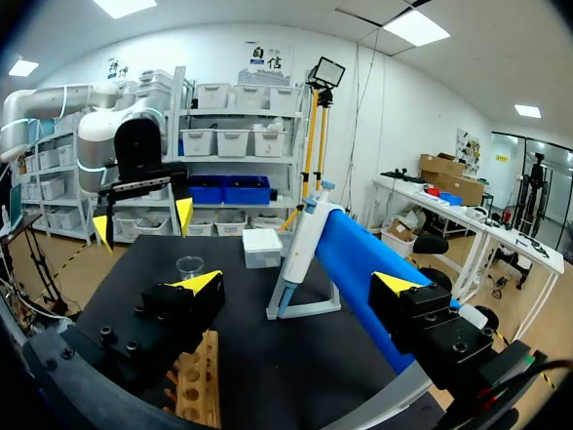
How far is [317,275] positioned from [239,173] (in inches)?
76.83

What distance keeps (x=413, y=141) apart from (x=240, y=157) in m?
2.594

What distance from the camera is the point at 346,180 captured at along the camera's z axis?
2.567 meters

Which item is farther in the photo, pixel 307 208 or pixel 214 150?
pixel 214 150

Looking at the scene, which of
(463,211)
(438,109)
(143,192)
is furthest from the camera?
(438,109)

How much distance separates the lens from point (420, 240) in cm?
117.2

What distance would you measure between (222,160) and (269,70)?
4.061ft

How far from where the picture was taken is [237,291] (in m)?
0.475

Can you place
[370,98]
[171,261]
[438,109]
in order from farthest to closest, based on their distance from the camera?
1. [438,109]
2. [370,98]
3. [171,261]

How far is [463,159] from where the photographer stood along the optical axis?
2853 mm

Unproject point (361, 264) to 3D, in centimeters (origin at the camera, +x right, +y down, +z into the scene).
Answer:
(7.0, 4.8, 18.1)

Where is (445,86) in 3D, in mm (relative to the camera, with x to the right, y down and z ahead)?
(2886, -2314, 2329)

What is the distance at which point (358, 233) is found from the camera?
20.3 cm

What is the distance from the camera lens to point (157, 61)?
1567mm

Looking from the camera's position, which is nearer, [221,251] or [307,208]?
[307,208]

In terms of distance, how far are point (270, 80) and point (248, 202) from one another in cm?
141.7

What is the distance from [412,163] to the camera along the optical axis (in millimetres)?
2704

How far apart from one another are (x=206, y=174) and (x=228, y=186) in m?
0.438

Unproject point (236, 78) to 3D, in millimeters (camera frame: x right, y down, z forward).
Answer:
(-587, -1508, 1884)

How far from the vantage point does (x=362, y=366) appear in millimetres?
277

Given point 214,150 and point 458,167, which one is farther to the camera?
point 458,167

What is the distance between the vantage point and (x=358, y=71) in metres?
2.082

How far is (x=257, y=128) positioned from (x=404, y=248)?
1896mm
